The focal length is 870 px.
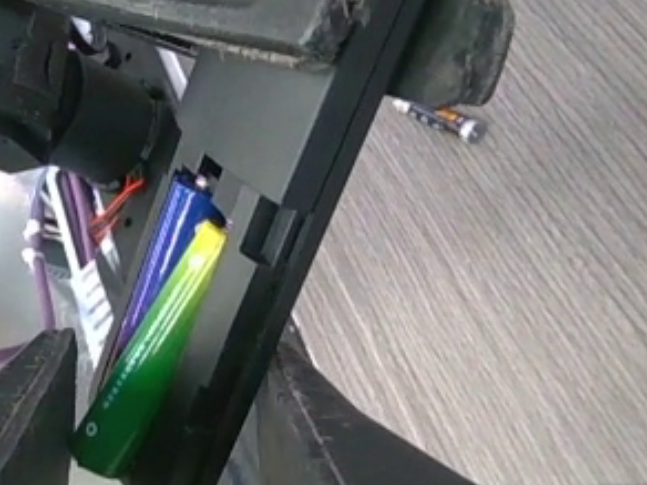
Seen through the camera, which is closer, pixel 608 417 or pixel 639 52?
pixel 608 417

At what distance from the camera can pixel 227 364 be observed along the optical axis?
12.4cm

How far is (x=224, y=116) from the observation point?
128mm

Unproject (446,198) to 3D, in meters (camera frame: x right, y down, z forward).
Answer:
(0.049, -0.018, 0.368)

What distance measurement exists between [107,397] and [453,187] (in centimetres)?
25.5

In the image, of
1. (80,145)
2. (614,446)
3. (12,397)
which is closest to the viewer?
(12,397)

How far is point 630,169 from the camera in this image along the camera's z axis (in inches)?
12.86

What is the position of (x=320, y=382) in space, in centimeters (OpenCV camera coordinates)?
(-0.1, 1.9, 11.7)

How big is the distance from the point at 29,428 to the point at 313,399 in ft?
0.114

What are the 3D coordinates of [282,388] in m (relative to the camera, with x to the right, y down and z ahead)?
(-0.006, 0.019, 0.115)

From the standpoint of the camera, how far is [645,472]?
0.299 metres

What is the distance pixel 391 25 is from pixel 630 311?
0.753 feet

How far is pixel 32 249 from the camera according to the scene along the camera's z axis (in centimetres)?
52.0

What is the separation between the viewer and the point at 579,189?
33.6 centimetres

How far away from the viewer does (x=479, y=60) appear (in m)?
0.113

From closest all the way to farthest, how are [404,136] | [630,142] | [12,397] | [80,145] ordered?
[12,397]
[630,142]
[404,136]
[80,145]

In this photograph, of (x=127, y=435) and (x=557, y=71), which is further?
(x=557, y=71)

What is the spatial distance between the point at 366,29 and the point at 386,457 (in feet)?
0.170

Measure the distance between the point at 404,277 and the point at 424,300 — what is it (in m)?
0.014

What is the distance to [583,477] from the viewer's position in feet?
1.016

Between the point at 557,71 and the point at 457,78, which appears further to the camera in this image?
the point at 557,71

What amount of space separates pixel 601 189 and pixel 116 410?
0.243 m

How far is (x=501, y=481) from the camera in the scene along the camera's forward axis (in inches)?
12.83
